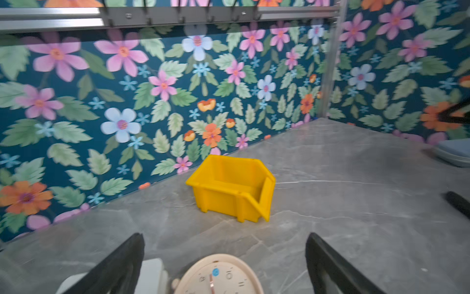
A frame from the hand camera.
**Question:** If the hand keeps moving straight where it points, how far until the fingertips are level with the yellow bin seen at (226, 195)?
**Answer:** 20.1 cm

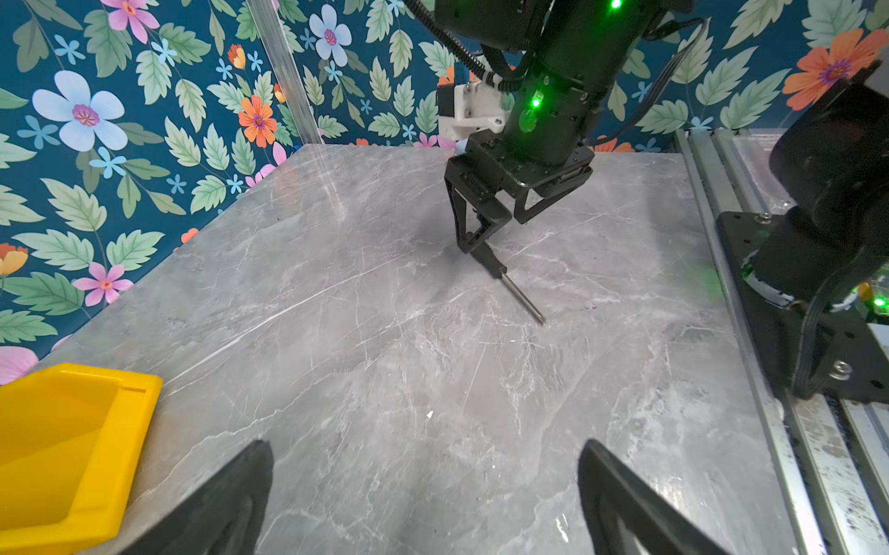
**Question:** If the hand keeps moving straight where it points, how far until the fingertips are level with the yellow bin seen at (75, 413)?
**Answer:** 14.5 cm

